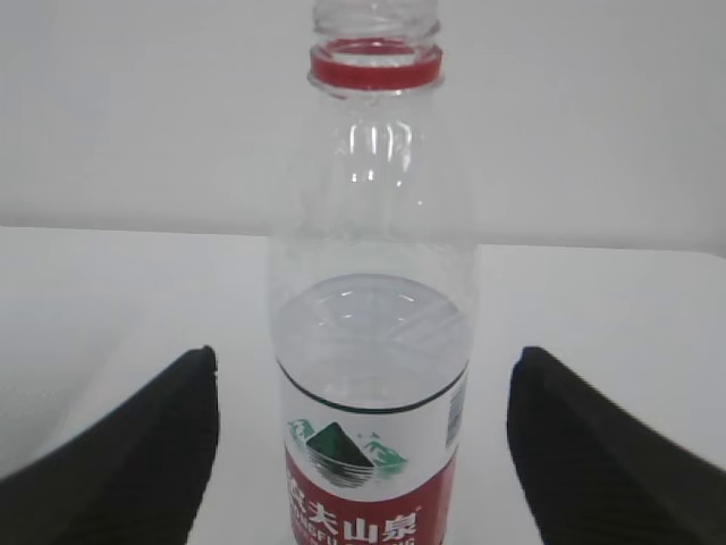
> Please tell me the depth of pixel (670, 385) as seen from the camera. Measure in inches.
Estimated at 12.5 inches.
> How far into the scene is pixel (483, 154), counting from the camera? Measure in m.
I'd say 0.419 metres.
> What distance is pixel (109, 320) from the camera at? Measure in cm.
That's 36.5 centimetres.
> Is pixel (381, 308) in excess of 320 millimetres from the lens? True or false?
false
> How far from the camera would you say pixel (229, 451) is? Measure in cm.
27.9 centimetres, roughly.
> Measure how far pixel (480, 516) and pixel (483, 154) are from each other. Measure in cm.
25.7 centimetres
